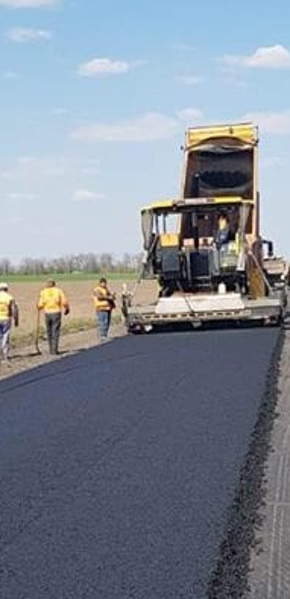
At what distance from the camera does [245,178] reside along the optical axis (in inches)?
978

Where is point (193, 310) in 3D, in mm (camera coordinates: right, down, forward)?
(993, 244, 22400)

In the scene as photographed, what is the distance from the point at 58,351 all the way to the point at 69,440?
11.2 m

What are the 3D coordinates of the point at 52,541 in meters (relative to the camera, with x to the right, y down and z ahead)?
(-0.53, 1.38, 6.19)

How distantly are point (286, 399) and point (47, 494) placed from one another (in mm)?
5732

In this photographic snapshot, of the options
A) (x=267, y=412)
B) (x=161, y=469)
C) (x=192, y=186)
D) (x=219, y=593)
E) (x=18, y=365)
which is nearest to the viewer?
(x=219, y=593)

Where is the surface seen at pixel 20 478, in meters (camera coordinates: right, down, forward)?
(-0.92, 1.32, 8.02)

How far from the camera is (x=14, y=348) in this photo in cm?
2371

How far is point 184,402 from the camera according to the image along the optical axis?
11919mm

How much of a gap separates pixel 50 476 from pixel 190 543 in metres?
2.17

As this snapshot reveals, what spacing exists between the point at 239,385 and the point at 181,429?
11.5ft

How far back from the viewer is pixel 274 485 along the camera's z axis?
7913 millimetres

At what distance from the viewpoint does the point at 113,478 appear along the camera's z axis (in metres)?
7.93

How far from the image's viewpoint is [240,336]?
21793 mm

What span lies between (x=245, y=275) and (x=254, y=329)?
1.50 m

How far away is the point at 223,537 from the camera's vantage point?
6257mm

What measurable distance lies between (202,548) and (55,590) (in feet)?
3.50

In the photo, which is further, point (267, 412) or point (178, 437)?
point (267, 412)

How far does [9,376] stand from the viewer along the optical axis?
54.8ft

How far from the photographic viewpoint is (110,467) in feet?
27.3

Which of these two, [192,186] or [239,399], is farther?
[192,186]

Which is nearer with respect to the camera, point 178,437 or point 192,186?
point 178,437

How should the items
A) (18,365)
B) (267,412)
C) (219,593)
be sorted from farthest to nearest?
(18,365) > (267,412) > (219,593)
